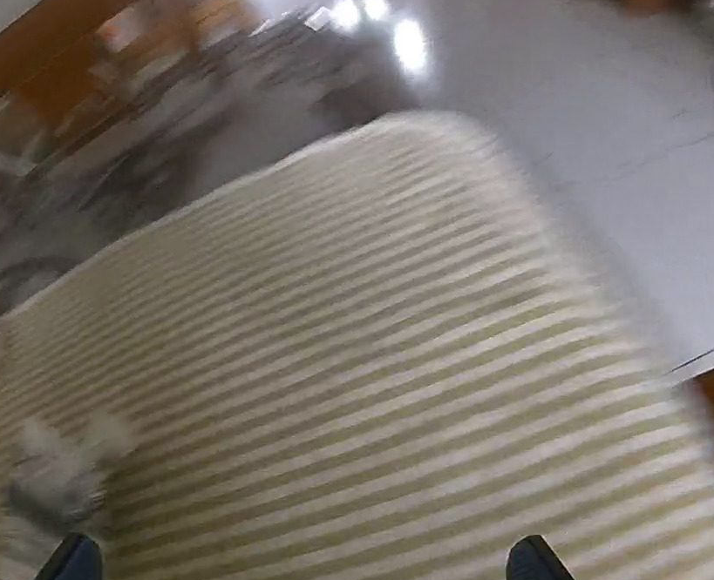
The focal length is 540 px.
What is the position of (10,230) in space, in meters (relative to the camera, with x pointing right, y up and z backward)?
(-0.380, 0.085, -0.511)

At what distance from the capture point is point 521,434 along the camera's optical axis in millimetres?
179

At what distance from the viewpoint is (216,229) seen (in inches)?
12.76

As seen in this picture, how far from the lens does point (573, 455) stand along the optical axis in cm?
16.7

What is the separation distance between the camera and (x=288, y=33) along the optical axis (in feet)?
1.804

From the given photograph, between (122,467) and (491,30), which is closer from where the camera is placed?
(122,467)

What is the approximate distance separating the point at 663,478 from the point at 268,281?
0.668 ft

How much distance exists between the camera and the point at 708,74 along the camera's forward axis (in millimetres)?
1506

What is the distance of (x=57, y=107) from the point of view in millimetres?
640

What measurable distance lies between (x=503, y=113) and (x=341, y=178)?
1524 mm

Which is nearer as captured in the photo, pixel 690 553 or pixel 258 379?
pixel 690 553

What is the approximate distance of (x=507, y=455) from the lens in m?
0.176

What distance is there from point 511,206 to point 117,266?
25.6cm

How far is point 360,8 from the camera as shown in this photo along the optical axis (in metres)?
2.769

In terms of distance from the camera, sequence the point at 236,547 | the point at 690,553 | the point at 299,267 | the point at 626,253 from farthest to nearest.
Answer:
the point at 626,253 > the point at 299,267 > the point at 236,547 > the point at 690,553

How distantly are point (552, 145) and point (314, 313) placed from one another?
56.32 inches

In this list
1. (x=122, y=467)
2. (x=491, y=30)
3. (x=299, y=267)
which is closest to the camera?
(x=122, y=467)

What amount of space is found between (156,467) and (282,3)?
3.792 metres

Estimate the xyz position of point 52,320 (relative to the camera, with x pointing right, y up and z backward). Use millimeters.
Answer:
(-213, -14, -336)

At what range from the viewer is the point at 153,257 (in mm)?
333

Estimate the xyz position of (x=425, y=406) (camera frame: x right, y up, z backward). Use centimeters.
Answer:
(2.6, -4.3, -19.9)

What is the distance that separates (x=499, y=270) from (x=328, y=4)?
129.02 inches

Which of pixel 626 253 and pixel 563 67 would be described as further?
pixel 563 67
